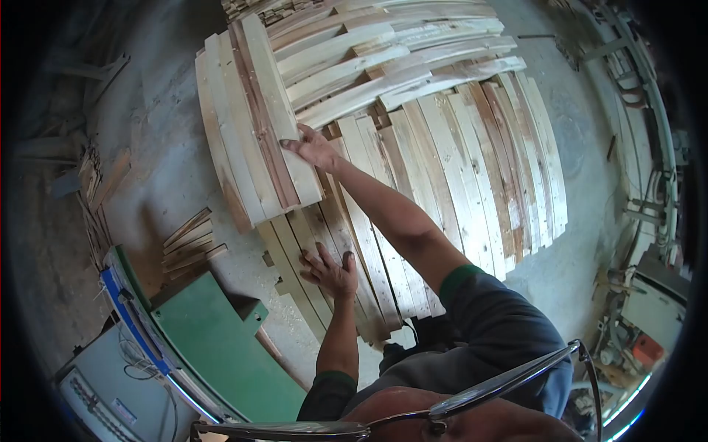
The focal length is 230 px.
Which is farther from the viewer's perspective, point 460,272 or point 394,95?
point 394,95

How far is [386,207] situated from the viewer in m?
0.387

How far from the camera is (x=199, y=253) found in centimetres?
132.7

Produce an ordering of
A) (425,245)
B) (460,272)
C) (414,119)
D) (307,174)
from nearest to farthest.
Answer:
(460,272)
(425,245)
(307,174)
(414,119)

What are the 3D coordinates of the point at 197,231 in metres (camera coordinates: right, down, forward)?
(-1.085, 0.107, 1.305)

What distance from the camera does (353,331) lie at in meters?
0.489

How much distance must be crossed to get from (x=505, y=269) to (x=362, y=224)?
0.516 meters

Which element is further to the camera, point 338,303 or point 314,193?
point 338,303

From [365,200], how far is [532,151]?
0.620 metres

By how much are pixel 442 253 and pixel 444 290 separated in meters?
0.065

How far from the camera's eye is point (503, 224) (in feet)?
1.964

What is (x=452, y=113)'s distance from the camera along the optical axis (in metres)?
0.544

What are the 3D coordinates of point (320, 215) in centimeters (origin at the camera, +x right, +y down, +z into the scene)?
(-8.9, -0.2, 60.3)

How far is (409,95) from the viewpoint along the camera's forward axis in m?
0.539

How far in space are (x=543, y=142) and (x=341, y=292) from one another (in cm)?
83.3

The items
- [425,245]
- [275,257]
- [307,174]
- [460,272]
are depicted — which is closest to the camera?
[460,272]

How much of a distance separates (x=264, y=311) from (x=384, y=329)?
0.987 meters

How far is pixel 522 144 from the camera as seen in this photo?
553 millimetres

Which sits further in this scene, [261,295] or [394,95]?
[261,295]

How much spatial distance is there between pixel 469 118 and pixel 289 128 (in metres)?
0.493

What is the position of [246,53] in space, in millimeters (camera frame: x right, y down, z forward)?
(-293, -450, 449)

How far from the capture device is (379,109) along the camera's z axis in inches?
23.48

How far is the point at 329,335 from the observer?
0.460 meters
